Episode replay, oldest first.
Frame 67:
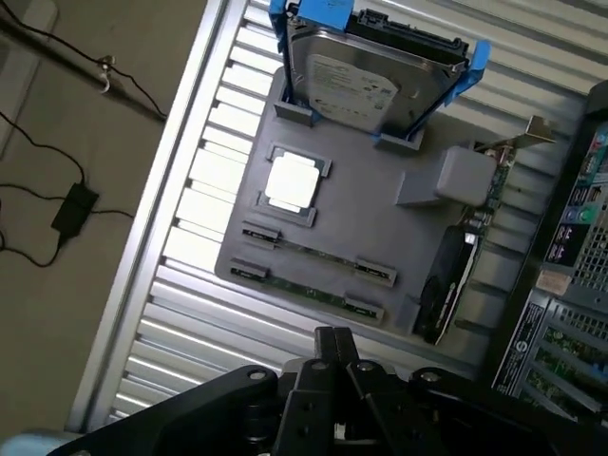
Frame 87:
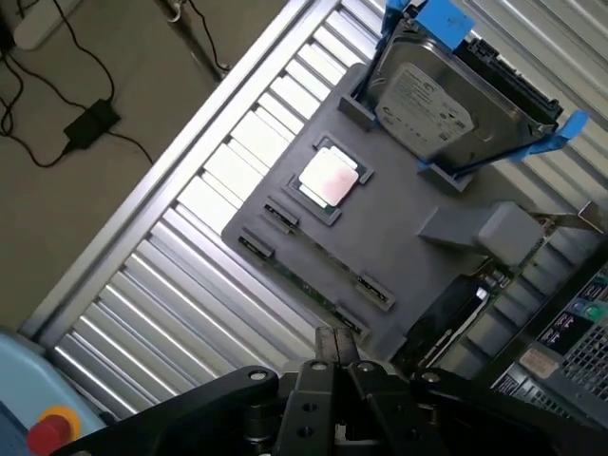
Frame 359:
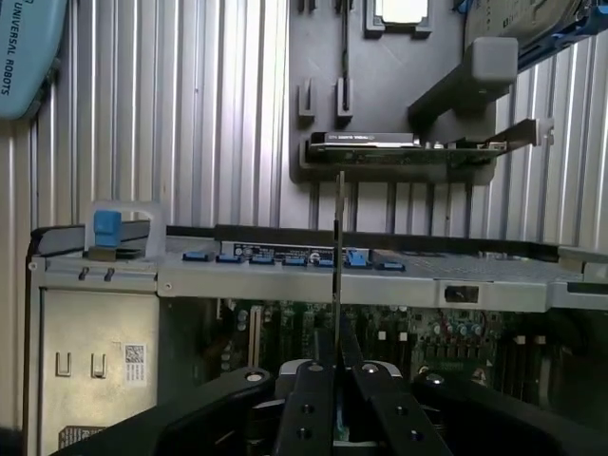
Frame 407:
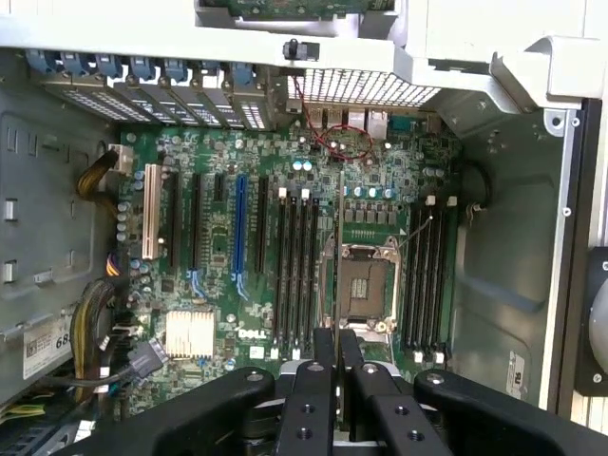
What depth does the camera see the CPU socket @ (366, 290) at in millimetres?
around 360 mm
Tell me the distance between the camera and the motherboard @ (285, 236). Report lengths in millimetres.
around 353 mm
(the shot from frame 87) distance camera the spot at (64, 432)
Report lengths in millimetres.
around 310 mm
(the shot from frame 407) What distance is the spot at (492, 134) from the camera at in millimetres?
around 295 mm
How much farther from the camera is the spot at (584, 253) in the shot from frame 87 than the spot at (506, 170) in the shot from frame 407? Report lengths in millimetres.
64 mm
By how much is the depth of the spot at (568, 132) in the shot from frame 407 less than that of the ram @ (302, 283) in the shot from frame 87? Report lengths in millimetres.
130 mm
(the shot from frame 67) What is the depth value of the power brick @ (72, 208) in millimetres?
around 1204 mm
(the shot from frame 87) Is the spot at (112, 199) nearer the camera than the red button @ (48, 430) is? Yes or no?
no
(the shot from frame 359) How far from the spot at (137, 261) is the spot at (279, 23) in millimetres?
around 278 mm
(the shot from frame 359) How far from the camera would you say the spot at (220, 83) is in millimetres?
around 367 mm
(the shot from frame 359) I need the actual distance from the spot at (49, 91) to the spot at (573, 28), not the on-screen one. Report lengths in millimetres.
around 435 mm
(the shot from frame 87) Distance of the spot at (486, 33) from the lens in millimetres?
around 345 mm
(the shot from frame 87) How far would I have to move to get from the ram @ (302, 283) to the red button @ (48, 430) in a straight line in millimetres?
around 241 mm
